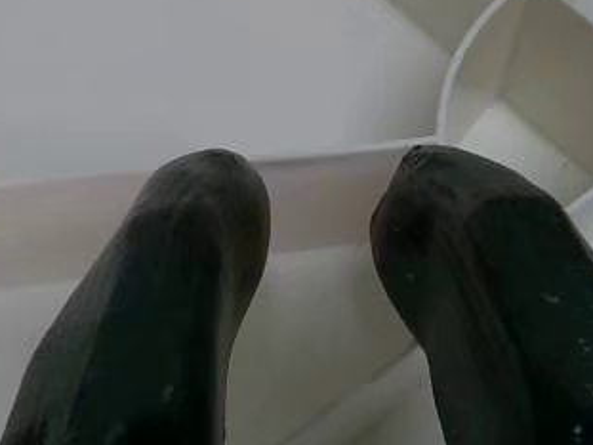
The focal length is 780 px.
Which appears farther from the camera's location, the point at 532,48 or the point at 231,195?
the point at 532,48

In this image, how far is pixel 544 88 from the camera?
0.445 ft

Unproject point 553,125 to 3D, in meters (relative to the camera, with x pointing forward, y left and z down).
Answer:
(0.135, -0.045, -0.017)

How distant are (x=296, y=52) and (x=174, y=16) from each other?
0.029 meters

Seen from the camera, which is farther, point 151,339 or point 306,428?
point 306,428

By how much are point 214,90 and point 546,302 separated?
94 millimetres

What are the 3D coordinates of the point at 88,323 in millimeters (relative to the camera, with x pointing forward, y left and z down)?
(65, 17, 8)

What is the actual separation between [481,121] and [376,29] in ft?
0.088

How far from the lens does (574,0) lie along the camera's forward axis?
143mm

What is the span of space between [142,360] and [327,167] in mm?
63

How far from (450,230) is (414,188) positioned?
1.2 cm

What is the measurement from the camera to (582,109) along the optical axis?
13.1 centimetres

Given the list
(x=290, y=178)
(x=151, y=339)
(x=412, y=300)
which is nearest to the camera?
(x=151, y=339)

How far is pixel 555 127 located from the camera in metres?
0.134

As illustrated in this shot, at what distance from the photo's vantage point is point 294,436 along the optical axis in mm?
96

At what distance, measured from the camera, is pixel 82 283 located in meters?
0.071

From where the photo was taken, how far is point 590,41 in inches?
5.16

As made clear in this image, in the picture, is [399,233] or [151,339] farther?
[399,233]

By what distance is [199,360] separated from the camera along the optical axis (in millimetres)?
65

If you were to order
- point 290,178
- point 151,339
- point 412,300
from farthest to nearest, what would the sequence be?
1. point 290,178
2. point 412,300
3. point 151,339

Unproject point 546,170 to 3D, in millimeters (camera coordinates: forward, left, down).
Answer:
(131, -42, -9)

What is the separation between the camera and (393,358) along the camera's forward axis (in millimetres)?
105

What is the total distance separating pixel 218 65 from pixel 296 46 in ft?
0.052
